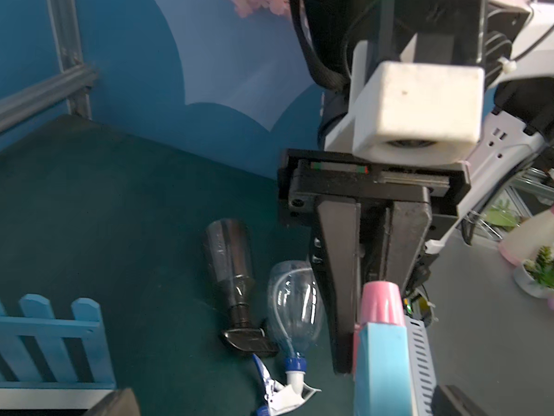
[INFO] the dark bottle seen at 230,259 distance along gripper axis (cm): 30.7
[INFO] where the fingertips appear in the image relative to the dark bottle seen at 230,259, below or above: below
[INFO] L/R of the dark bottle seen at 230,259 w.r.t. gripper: left
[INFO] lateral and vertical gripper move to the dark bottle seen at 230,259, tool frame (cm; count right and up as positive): (-8.1, -18.7)
